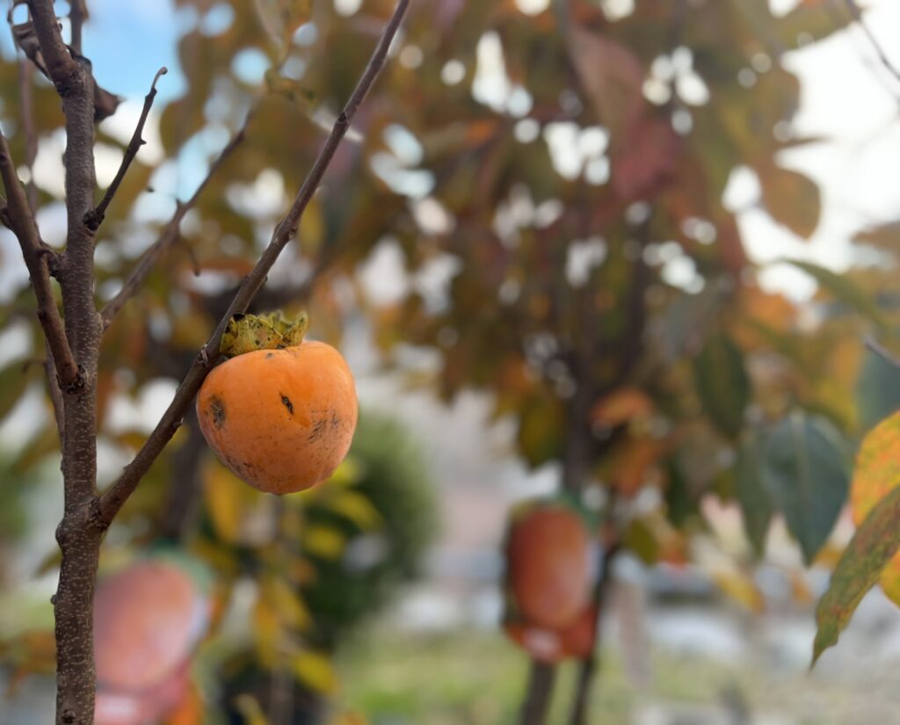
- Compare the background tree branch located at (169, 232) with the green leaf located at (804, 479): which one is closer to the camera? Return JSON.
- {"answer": "background tree branch"}
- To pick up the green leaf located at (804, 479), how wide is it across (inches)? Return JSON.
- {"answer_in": 2.3}
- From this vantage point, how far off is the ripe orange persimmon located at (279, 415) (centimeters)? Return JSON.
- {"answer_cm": 62.5}
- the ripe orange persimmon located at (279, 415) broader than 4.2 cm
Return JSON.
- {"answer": true}
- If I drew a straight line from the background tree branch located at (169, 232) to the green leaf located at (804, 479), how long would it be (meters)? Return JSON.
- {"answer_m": 0.475}
